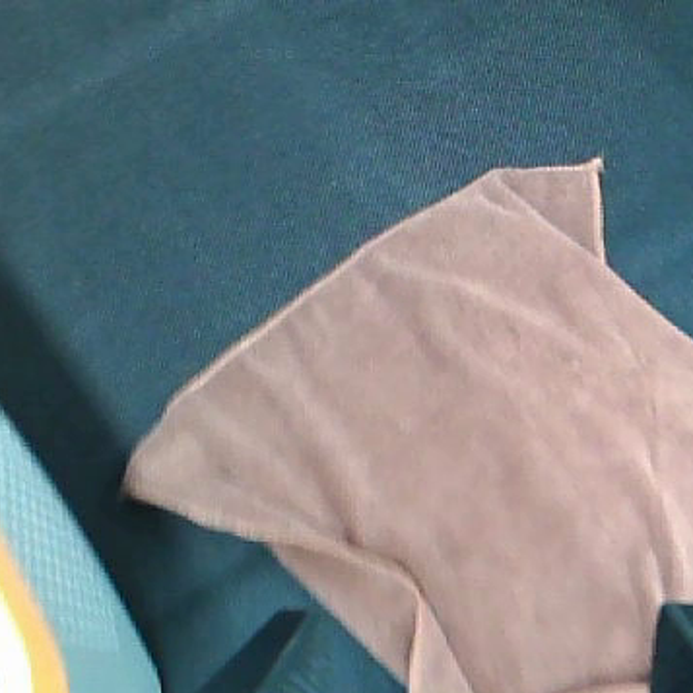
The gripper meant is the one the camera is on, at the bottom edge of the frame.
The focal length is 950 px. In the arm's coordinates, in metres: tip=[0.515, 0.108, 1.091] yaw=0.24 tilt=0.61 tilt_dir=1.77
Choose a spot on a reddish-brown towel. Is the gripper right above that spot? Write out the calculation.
Reddish-brown towel: pixel (470, 437)
Where the gripper would land: (447, 664)
Offset right in the image: about 0.010 m
Offset up in the image: about 0.115 m
Image right, in the arm's axes = (cos(yaw), sin(yaw)) = (cos(0.24), sin(0.24)) = (0.971, 0.238)
Image up, in the arm's axes = (-sin(yaw), cos(yaw)) = (-0.238, 0.971)
Move = offset right * image right + offset up * image up = 0.010 * (0.971, 0.238) + 0.115 * (-0.238, 0.971) = (-0.018, 0.114) m
Target = tip + move = (0.515, 0.108) + (-0.018, 0.114) = (0.497, 0.222) m
Distance to move = sqrt((-0.018)^2 + 0.114^2) = 0.115 m
Lined up (within 0.02 m)? 0.115 >= 0.02, so no
